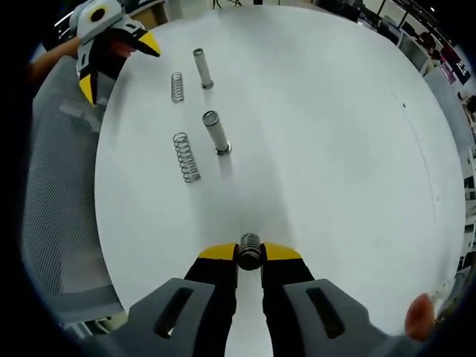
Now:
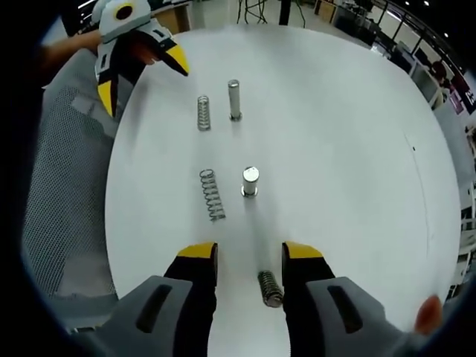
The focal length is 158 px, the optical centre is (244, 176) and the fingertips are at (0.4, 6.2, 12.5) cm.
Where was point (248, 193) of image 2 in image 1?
[221, 150]
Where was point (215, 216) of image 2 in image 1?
[190, 178]
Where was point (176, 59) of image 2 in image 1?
[147, 44]
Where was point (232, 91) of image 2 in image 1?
[198, 59]
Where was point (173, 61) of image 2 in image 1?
[145, 46]
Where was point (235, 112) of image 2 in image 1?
[206, 81]
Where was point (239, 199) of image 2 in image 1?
[213, 159]
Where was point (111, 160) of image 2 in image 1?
[98, 151]
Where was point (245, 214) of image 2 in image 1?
[220, 173]
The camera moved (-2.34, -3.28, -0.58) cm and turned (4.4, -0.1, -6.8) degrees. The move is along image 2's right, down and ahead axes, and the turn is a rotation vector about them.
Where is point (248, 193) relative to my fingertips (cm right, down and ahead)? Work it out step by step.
Match in image 1: (221, 150)
Lens distortion: small
Without the rotation = (221, 150) rotated by (-4.4, 0.1, 6.8) degrees = (224, 160)
Parallax in y = 160 - 193 = -33 px
Pixels from centre = 160 - 176 = -16 px
Depth = (focal length · move down - pixels from centre · move ahead) / parallax = (158 · (-3.28) - (-16) · (-0.58)) / (-33) = (-518.24 - 9.28) / (-33) = -527.52 / (-33) = 16.0 cm
Right of the camera = (x - centre x) · depth / focal length = (248 - 244) · 16.0 / 158 = 0.4 cm
Down from the camera = (y - centre y) · depth / focal length = (193 - 176) · 16.0 / 158 = 1.7 cm
From the fingertips = (right, down, depth) - fingertips = (0.4, 1.7, 16.0) - (0.4, 6.2, 12.5) = (0.0, -4.5, 3.5) cm
If I closed now, would that point be between the fingertips? no
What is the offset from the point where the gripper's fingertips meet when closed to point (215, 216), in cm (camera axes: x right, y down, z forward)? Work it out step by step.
Match in image 1: (190, 178)
Lens distortion: small
Without the rotation = (190, 178) rotated by (-4.4, 0.1, 6.8) degrees = (190, 184)
Parallax in y = 184 - 216 = -32 px
Pixels from centre = 184 - 176 = 8 px
Depth = (focal length · move down - pixels from centre · move ahead) / parallax = (158 · (-3.28) - 8 · (-0.58)) / (-32) = (-518.24 - (-4.64)) / (-32) = -513.6 / (-32) = 16.1 cm
Right of the camera ≈ -3.0 cm
Down from the camera ≈ 4.2 cm
From the fingertips = (right, down, depth) - fingertips = (-3.0, 4.2, 16.1) - (0.4, 6.2, 12.5) = (-3.4, -2.0, 3.6) cm
If I closed now, would that point be between the fingertips? no
